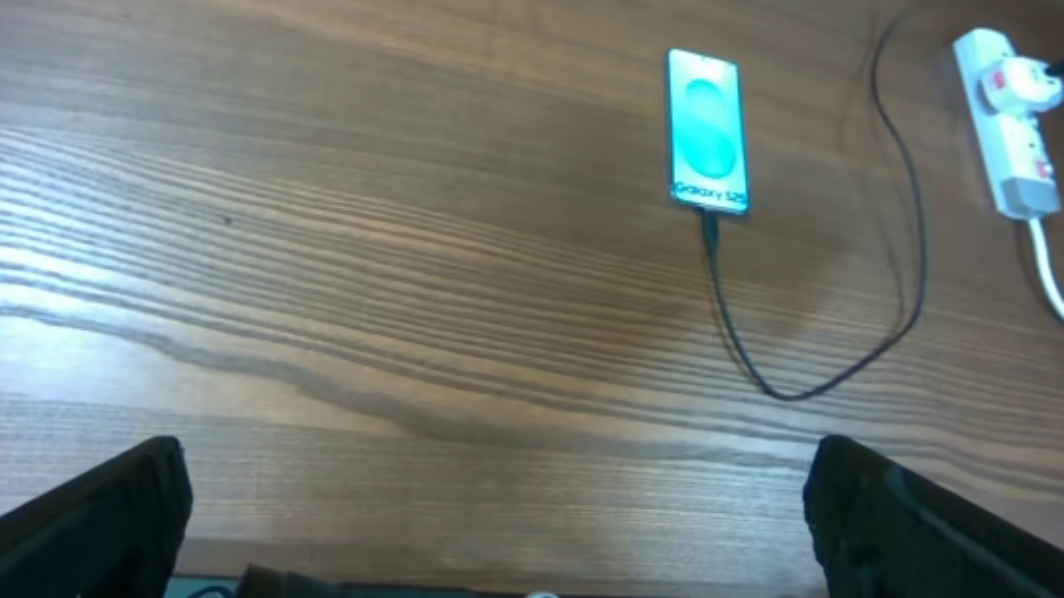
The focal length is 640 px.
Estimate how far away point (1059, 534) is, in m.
0.51
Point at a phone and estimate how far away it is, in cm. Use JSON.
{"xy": [705, 89], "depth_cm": 54.2}
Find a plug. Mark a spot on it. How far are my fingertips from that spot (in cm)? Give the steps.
Where the fingertips would meet: at (497, 470), depth ~ 9.5 cm
Plug: at (1023, 89), depth ~ 59.8 cm
Ahead = object depth - fingertip depth = 59.8 - 9.5 = 50.3 cm
Right of the fingertips ~ 49.4 cm
Down from the fingertips ~ -18.2 cm
Total distance = sqrt(ahead**2 + right**2 + down**2) = sqrt(50.3**2 + 49.4**2 + (-18.2)**2) = 72.8 cm
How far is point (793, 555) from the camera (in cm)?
43.8
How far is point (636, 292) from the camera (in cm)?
46.7
